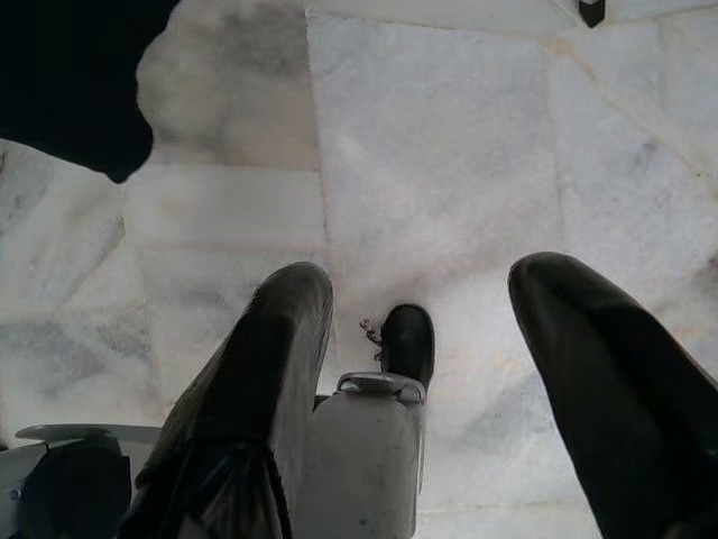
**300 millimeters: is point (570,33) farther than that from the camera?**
Yes

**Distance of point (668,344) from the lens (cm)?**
Maybe 6.4 centimeters.

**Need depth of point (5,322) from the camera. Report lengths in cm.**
Somewhere near 69.8 centimeters.

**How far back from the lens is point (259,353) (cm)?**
Somewhere near 6.4 centimeters.

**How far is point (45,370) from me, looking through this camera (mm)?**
Around 691 millimeters.

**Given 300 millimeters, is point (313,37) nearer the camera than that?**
No

